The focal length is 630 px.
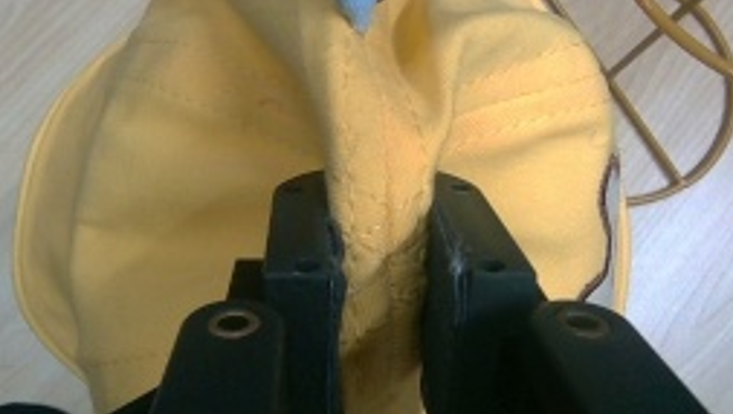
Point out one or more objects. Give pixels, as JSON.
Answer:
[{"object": "hat", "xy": [178, 192]}]

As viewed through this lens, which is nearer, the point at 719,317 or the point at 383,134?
the point at 383,134

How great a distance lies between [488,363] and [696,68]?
0.40 m

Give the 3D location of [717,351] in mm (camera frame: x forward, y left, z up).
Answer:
(377, -200, -83)

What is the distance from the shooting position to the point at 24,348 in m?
0.35

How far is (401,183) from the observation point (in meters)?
0.09

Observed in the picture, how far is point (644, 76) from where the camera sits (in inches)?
16.03

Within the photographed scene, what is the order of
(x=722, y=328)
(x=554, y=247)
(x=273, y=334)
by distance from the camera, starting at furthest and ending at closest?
(x=722, y=328) → (x=554, y=247) → (x=273, y=334)

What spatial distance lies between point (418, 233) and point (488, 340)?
0.069 ft

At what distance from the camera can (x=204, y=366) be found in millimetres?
65

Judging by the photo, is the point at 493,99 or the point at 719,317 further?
the point at 719,317

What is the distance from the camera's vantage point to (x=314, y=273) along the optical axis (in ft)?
0.26

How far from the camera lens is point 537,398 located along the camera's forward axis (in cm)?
7.2

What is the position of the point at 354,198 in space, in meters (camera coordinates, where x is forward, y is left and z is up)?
(0.089, 0.002, 0.001)

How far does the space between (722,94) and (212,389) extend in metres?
0.43

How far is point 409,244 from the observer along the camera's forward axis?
9.5cm

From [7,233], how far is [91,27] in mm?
140

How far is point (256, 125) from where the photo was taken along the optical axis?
13.0 centimetres
